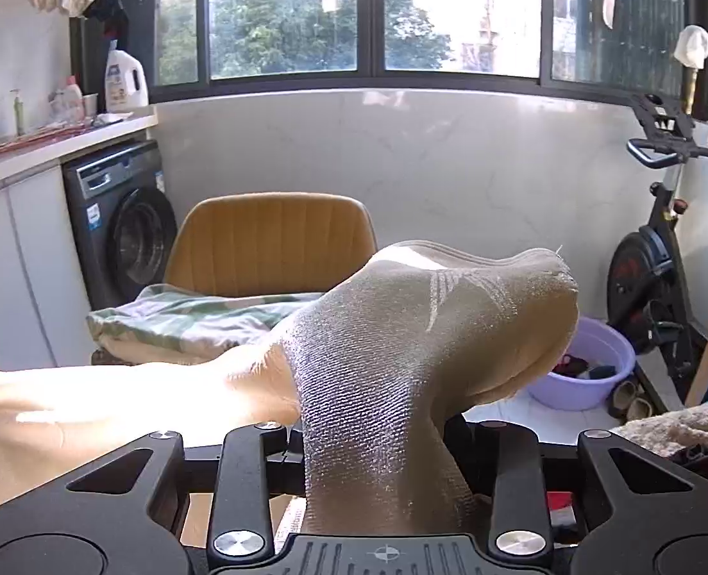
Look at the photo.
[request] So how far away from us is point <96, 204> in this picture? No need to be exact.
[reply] ~1.5 m.
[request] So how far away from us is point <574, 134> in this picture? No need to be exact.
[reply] ~1.8 m.
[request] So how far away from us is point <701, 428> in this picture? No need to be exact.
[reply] ~0.6 m.
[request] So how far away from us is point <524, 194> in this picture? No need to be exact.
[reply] ~1.9 m.
